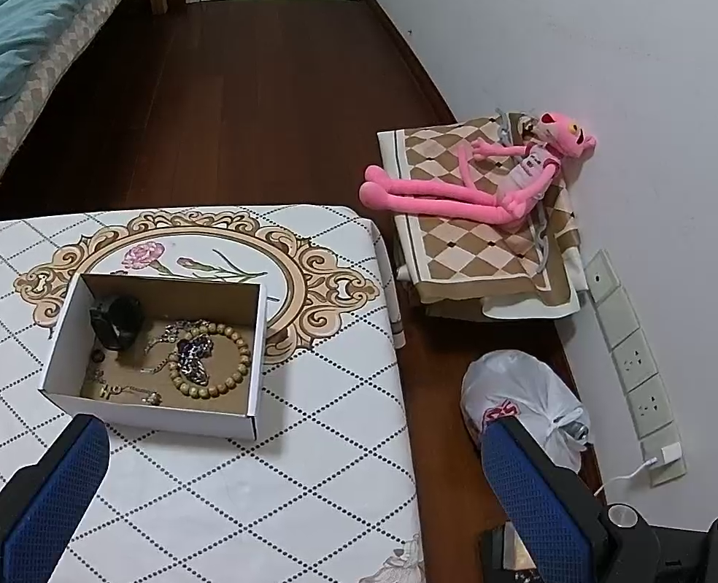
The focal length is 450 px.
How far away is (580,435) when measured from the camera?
707 mm

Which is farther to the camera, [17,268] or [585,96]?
[585,96]

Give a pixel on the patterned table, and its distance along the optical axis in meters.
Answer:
(225, 524), 0.321 meters

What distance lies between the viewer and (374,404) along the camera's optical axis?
403 millimetres

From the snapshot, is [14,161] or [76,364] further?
[14,161]

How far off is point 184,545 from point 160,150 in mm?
1187

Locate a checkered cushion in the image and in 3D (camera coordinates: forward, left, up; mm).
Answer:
(473, 247), at (837, -220, 82)

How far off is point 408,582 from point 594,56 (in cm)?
87.6

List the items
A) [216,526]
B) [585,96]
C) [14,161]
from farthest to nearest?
1. [14,161]
2. [585,96]
3. [216,526]

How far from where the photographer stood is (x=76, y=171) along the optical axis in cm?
111.5

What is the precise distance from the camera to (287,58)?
1.597 metres

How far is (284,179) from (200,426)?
0.960m

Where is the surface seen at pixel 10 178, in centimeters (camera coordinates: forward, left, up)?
(106.8, 107.8, 36.4)

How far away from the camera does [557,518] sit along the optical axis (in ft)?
0.250

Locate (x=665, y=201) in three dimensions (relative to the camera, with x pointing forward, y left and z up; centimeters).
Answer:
(59.9, -50.5, 14.3)

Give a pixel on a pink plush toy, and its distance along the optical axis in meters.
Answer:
[536,179], 0.801 meters

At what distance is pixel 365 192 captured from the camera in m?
0.856

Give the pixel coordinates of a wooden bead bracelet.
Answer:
(241, 360)

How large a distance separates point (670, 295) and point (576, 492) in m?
0.703

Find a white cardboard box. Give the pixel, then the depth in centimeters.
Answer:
(152, 422), 33.0 centimeters

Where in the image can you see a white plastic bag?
(517, 400)

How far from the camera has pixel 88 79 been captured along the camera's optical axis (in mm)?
1410

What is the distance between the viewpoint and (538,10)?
810 mm
